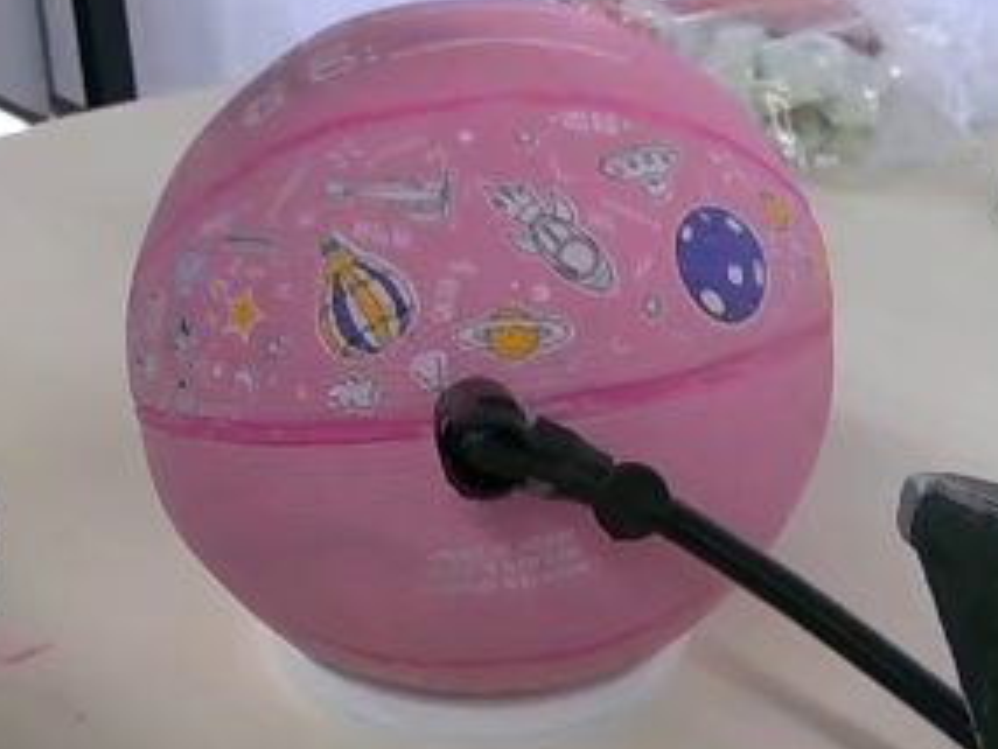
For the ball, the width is 0.157 metres.
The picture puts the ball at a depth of 0.278 metres.
